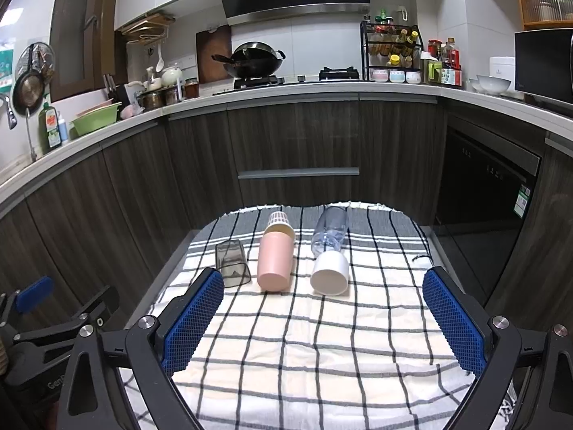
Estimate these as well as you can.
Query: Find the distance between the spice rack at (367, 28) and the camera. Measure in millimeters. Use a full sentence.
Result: Relative to the camera, the spice rack at (367, 28) sits at a depth of 1159 mm.
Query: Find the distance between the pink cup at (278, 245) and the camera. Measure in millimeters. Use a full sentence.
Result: Relative to the camera, the pink cup at (278, 245) sits at a depth of 479 mm.
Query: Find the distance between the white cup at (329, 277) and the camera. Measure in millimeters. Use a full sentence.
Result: Relative to the camera, the white cup at (329, 277) sits at a depth of 418 mm.
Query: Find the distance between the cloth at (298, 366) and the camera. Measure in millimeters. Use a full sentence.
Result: Relative to the camera, the cloth at (298, 366) sits at a depth of 303 mm.
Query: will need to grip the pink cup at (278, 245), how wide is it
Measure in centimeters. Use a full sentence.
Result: A gripper closing on the pink cup at (278, 245) needs an opening of about 6.6 cm.
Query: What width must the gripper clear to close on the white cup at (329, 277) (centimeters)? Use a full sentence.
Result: The real width of the white cup at (329, 277) is roughly 6.3 cm.
